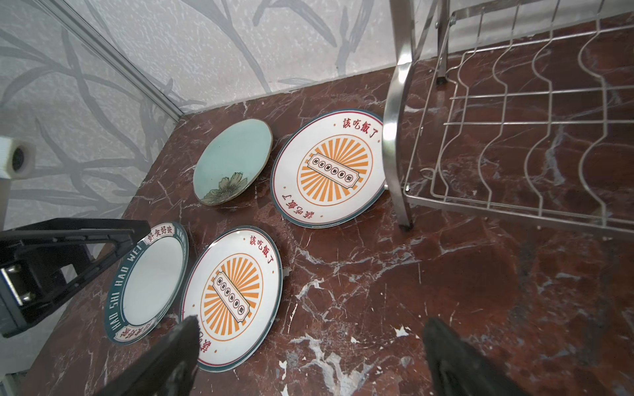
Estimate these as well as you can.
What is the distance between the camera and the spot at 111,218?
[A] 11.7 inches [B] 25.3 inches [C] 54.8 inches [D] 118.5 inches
[B]

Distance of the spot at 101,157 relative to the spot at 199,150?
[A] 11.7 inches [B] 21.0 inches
[A]

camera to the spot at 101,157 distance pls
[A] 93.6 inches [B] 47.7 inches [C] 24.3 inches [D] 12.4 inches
[C]

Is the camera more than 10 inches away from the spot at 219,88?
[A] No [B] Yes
[B]

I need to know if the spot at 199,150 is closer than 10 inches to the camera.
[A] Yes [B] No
[B]

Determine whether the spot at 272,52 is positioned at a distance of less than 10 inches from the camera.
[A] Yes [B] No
[B]

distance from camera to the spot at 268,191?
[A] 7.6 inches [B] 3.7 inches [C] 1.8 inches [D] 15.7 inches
[D]

